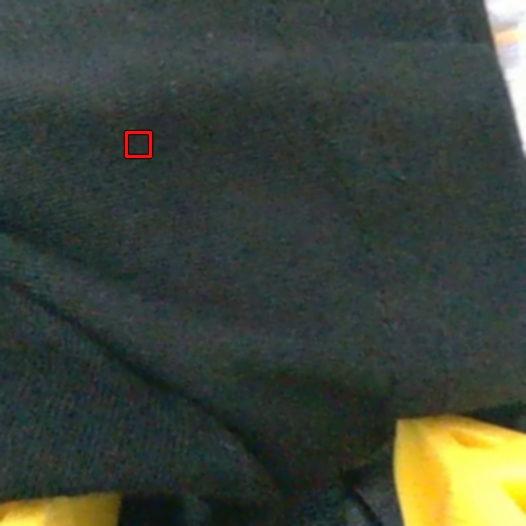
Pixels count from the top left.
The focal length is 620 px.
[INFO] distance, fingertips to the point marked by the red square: 51 millimetres.
